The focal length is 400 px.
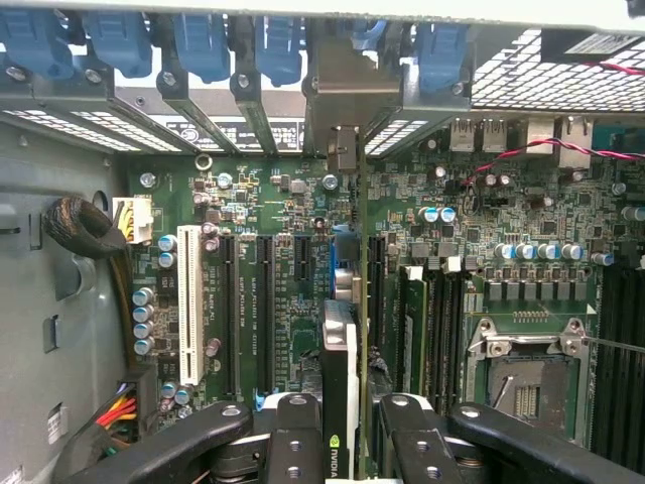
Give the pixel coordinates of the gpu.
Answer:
(341, 347)

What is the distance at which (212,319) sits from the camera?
22.4 cm

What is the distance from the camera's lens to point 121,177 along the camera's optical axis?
216mm

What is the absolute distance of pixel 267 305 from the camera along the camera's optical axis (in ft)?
0.732

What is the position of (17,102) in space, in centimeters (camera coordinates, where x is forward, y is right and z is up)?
(11.2, -8.6, 4.1)

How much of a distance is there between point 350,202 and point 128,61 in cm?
14.1

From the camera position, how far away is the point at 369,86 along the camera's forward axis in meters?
0.112

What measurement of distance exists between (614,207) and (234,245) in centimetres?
22.3

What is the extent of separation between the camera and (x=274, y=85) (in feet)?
0.354

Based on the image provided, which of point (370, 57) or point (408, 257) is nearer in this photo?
point (370, 57)

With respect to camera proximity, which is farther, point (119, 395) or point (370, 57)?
point (119, 395)

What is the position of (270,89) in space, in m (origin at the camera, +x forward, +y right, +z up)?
(0.113, -0.015, 0.045)

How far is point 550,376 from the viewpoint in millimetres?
238

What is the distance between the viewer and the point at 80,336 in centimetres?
18.3

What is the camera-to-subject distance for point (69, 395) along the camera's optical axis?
0.573ft

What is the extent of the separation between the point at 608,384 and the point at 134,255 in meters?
0.291

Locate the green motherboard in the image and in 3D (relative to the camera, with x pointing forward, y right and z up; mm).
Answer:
(272, 201), at (221, -27, 25)

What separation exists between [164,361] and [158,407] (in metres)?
0.025

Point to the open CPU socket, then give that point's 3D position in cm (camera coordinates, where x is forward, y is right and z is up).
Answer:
(524, 374), at (23.6, 12.2, -7.7)

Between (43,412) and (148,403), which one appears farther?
(148,403)
